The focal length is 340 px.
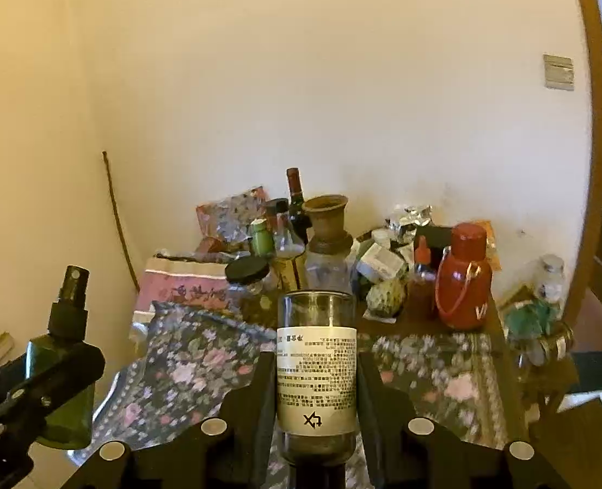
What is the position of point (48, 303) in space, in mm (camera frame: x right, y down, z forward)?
(-783, 156, 811)

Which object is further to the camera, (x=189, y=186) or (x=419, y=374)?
(x=189, y=186)

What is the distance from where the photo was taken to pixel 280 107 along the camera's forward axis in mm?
819

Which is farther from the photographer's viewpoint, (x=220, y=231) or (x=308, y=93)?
(x=220, y=231)

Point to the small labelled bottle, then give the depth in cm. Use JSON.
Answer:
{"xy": [316, 384], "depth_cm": 9.5}

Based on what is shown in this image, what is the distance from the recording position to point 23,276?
28.72 inches

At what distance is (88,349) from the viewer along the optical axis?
12.9 centimetres

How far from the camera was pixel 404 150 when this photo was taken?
0.79m

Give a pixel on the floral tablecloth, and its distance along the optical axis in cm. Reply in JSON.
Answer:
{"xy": [436, 384], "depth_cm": 47.1}

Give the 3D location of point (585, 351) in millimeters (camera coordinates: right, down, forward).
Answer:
(1392, 475, 1135)

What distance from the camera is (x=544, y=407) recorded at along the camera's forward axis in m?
0.70

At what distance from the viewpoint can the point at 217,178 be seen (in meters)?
0.96

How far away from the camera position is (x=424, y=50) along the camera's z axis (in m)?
0.66

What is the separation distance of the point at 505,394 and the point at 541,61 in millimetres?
748

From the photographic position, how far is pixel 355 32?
680 millimetres

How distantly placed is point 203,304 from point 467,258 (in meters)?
0.55

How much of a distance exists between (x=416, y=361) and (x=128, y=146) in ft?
3.44

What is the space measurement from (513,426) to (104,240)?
125.6cm

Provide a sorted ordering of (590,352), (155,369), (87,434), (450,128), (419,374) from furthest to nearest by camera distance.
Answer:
(590,352) → (450,128) → (155,369) → (419,374) → (87,434)
